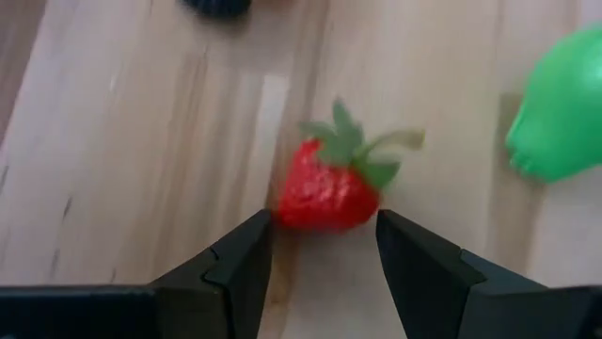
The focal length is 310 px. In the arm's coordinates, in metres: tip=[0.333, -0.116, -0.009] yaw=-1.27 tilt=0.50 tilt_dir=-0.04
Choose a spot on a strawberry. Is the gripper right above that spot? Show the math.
Strawberry: at (328, 186)
Where the gripper would land: (331, 225)
Offset right in the image ≈ -0.005 m
Offset up in the image ≈ 0.012 m
Image right, in the arm's axes = (cos(yaw), sin(yaw)) = (cos(-1.27), sin(-1.27)) = (0.296, -0.955)
Image up, in the arm's axes = (-sin(yaw), cos(yaw)) = (0.955, 0.296)
Move = offset right × image right + offset up × image up = -0.005 × (0.296, -0.955) + 0.012 × (0.955, 0.296) = (0.010, 0.008) m
Target = tip + move = (0.333, -0.116) + (0.010, 0.008) = (0.343, -0.108) m
Length of the move = √(0.010² + 0.008²) = 0.013 m
Lined up (within 0.02 m)? 0.013 < 0.02, so yes
